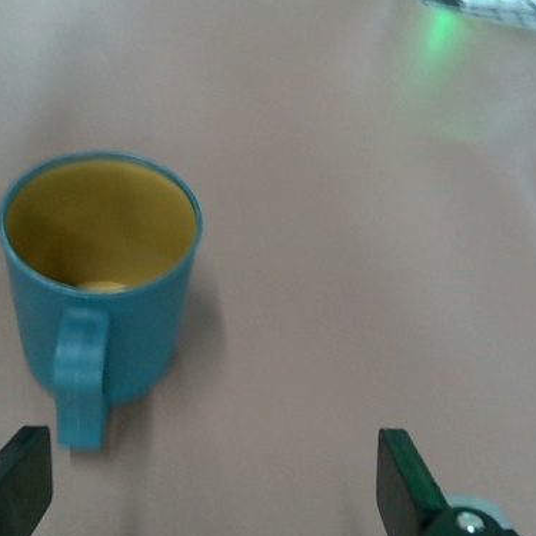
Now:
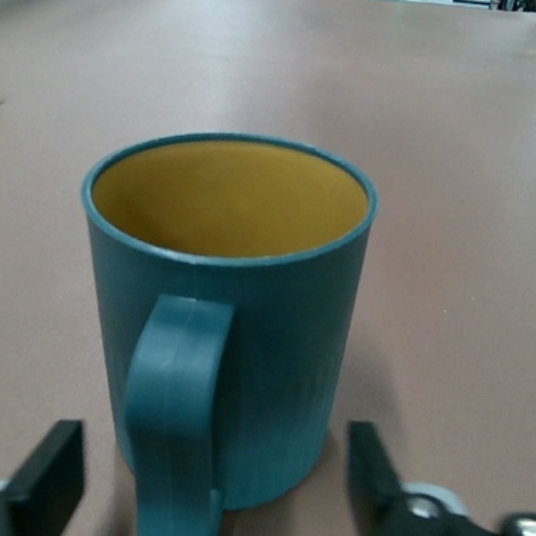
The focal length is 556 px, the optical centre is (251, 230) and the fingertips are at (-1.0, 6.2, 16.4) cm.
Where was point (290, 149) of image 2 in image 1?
[145, 167]
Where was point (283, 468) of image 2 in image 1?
[144, 375]
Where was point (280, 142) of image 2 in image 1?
[138, 163]
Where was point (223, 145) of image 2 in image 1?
[95, 163]
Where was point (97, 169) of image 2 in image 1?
[7, 197]
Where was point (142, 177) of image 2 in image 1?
[37, 196]
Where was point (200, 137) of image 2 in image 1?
[78, 158]
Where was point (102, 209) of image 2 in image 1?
[12, 238]
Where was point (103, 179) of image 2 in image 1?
[11, 206]
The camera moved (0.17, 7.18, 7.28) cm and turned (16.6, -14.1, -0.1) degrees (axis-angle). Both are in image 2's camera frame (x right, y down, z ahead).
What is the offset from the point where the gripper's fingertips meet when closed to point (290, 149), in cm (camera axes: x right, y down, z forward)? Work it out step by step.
Same point in image 1: (145, 167)
Lens distortion: small
Corrected for the turn = (145, 167) rotated by (-16.6, 14.1, 0.1) degrees = (284, 330)
Shift in y = 330 - 149 = 181 px
Pixels from centre = 330 - 230 = 100 px
Depth = (focal length × move down - pixels from centre × move ahead) / shift = (556 × 7.18 - 100 × 7.28) / 181 = (3992.08 - 728) / 181 = 3264.08 / 181 = 18.0 cm
Right of the camera = (x - centre x) × depth / focal length = (290 - 251) × 18.0 / 556 = 1.3 cm
Down from the camera = (y - centre y) × depth / focal length = (149 - 230) × 18.0 / 556 = -2.6 cm
Offset = (right, down, depth) - fingertips = (1.3, -2.6, 18.0) - (-1.0, 6.2, 16.4) = (2.3, -8.8, 1.6) cm
If I closed now, would that point be between the fingertips? no
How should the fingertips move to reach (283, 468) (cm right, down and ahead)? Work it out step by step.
Same point in image 1: (144, 375)
Lens distortion: small
Corrected for the turn = (144, 375) rotated by (-16.6, 14.1, 0.1) degrees = (278, 563)
Shift in y = 563 - 468 = 95 px
Pixels from centre = 563 - 230 = 333 px
Depth = (focal length × move down - pixels from centre × move ahead) / shift = (556 × 7.18 - 333 × 7.28) / 95 = (3992.08 - 2424.24) / 95 = 1567.84 / 95 = 16.5 cm
Right of the camera = (x - centre x) × depth / focal length = (283 - 251) × 16.5 / 556 = 0.9 cm
Down from the camera = (y - centre y) × depth / focal length = (468 - 230) × 16.5 / 556 = 7.1 cm
Offset = (right, down, depth) - fingertips = (0.9, 7.1, 16.5) - (-1.0, 6.2, 16.4) = (1.9, 0.9, 0.1) cm
If I closed now, would that point be between the fingertips? yes
